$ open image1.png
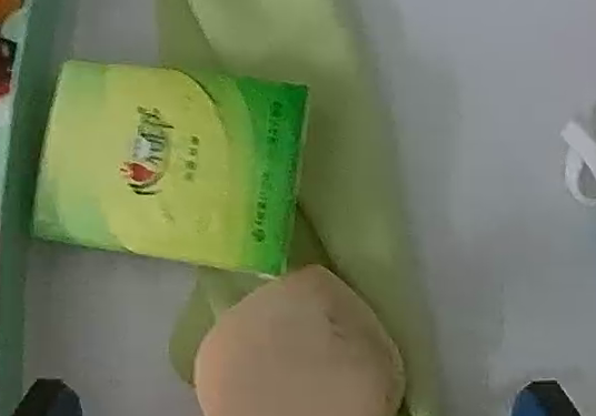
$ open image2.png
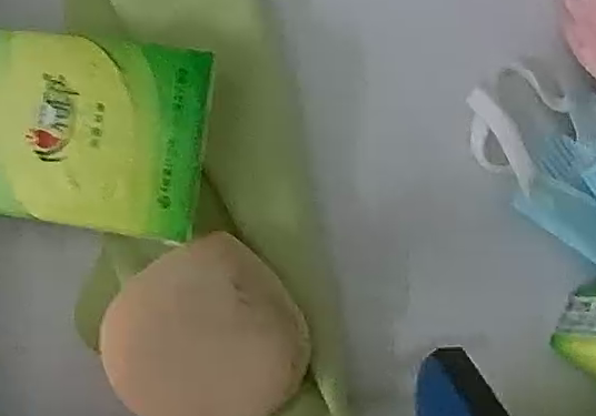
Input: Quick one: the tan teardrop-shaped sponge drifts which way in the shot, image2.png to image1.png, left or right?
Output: Right
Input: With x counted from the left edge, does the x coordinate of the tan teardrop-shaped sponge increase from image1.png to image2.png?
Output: No
